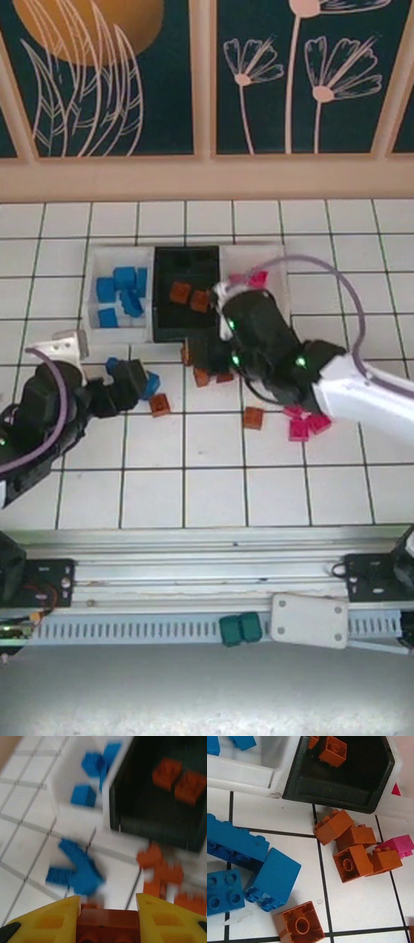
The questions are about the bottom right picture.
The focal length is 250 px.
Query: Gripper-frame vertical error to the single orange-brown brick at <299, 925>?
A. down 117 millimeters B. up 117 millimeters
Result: A.
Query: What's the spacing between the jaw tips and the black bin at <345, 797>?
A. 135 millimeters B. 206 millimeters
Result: B.
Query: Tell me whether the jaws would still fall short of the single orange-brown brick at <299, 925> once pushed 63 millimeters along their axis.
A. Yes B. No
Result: A.
